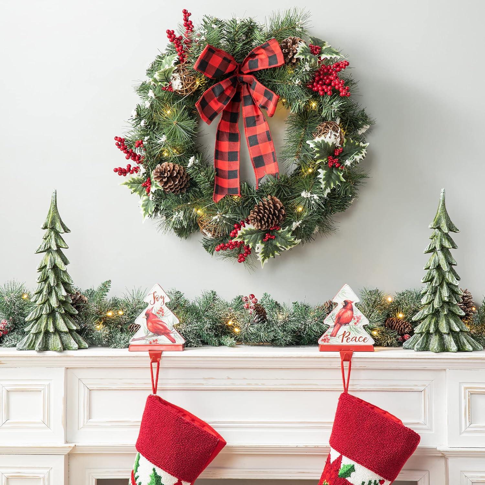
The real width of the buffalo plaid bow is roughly 0.2 meters.
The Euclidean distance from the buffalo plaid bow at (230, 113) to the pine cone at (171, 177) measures 0.2 meters.
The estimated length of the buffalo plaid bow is 0.4 meters.
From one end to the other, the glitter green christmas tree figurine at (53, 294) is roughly 0.4 meters.
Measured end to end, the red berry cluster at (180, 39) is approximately 0.2 meters.
